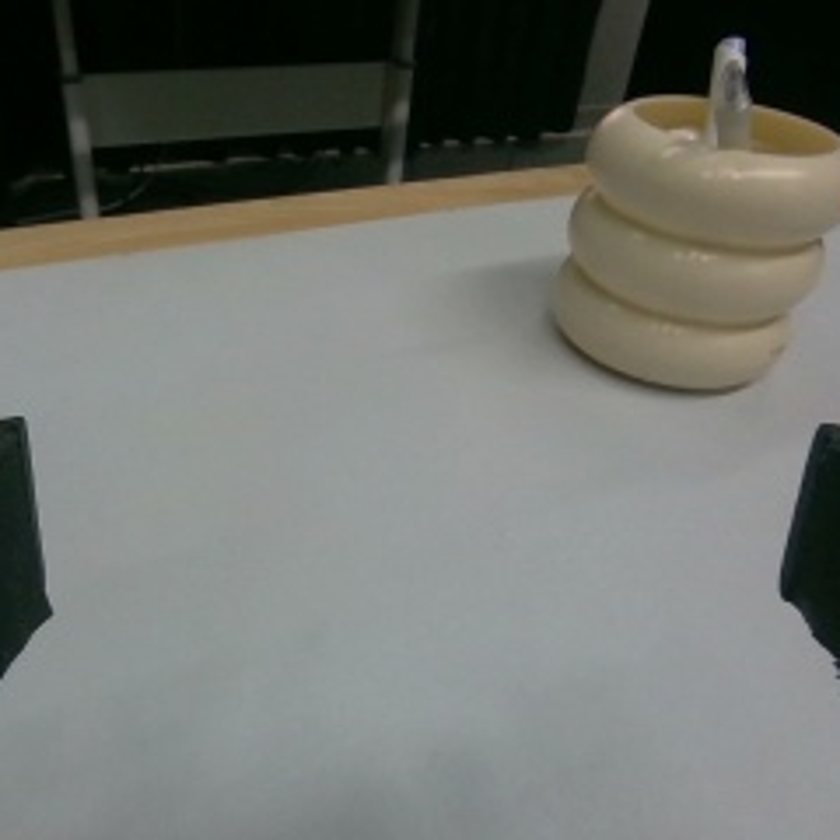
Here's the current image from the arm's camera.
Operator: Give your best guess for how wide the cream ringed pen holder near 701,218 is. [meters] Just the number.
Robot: 0.098
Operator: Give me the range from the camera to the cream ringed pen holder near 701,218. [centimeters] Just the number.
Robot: 27.5
